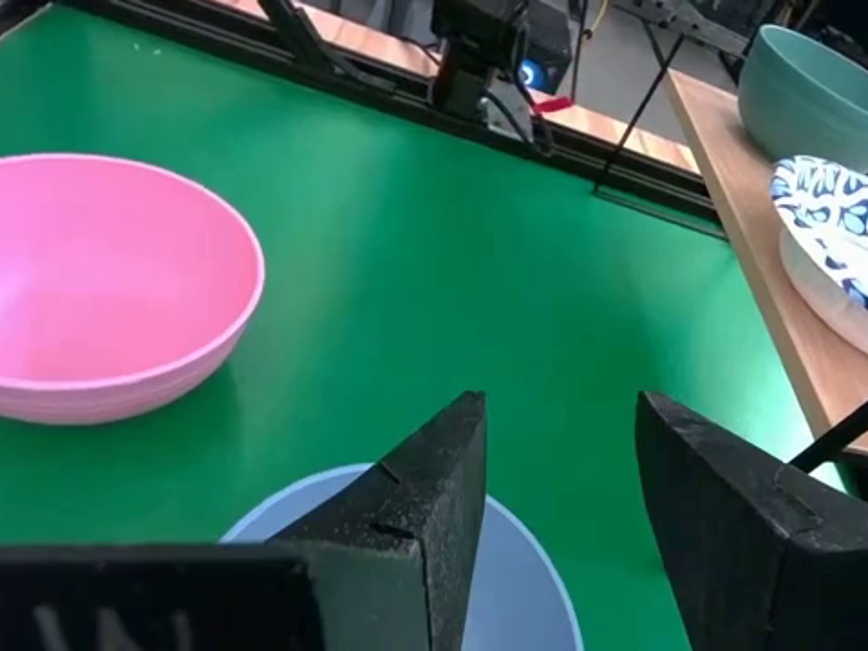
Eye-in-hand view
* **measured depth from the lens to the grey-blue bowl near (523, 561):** 25.6 centimeters
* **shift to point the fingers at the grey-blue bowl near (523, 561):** left by 1.0 centimeters, then down by 13.0 centimeters
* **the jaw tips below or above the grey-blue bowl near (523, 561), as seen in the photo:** above
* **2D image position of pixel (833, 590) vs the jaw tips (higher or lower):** lower
